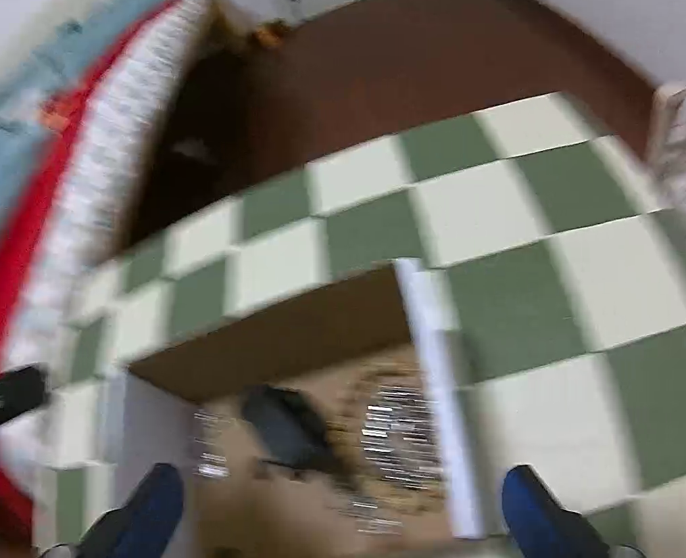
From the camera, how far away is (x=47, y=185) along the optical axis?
1.922ft

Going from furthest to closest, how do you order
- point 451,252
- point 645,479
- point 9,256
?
1. point 9,256
2. point 451,252
3. point 645,479

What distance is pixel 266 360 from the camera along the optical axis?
0.760 ft

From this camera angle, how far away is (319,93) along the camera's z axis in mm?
1335

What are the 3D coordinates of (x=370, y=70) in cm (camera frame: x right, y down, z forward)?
(9.1, -72.4, 131.2)

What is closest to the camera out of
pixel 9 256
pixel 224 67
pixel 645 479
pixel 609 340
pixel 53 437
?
pixel 645 479

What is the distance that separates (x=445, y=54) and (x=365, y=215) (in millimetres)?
1214

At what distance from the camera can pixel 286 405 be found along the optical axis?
7.82 inches

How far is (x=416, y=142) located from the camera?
329 mm

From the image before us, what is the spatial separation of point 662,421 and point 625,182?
0.543 feet

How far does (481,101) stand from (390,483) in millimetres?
1087

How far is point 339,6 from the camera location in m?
1.829

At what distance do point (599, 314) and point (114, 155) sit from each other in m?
0.750

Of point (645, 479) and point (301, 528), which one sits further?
point (301, 528)

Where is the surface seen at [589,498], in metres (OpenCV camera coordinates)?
(0.120, 0.099, 0.154)

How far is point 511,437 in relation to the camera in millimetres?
186

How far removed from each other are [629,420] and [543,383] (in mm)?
52

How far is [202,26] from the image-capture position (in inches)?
51.66

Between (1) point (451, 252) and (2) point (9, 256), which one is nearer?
(1) point (451, 252)

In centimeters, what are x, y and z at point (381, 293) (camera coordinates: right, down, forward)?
(1.8, 0.7, 19.9)

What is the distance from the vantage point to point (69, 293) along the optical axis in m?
0.466

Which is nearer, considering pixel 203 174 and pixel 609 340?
pixel 609 340

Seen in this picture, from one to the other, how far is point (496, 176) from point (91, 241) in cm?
53.0
